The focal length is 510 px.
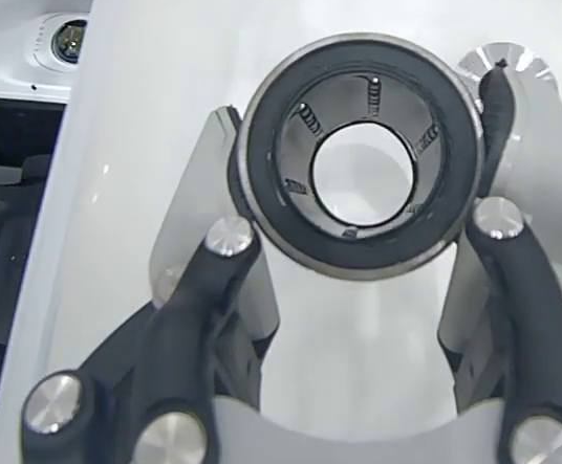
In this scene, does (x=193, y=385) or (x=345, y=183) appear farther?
(x=345, y=183)

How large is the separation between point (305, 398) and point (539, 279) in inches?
6.01

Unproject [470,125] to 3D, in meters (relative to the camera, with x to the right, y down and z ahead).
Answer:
(0.039, -0.022, 0.099)

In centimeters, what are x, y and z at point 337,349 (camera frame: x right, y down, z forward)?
(2.2, 4.6, 21.5)

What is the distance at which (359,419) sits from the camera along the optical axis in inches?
8.35

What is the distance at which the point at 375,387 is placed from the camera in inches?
8.32

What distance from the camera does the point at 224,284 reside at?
8.9 centimetres

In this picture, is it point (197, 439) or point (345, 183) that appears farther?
point (345, 183)

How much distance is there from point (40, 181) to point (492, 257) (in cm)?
61.4

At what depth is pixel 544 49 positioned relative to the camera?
20.1 centimetres

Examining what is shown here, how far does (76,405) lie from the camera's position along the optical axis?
3.18 inches

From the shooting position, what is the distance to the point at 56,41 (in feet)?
1.626

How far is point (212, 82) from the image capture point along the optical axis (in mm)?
228

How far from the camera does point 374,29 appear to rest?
217mm

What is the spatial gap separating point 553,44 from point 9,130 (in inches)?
21.55

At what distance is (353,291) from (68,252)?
0.367 feet

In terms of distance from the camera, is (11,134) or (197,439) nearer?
(197,439)

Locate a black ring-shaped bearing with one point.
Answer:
[362,170]
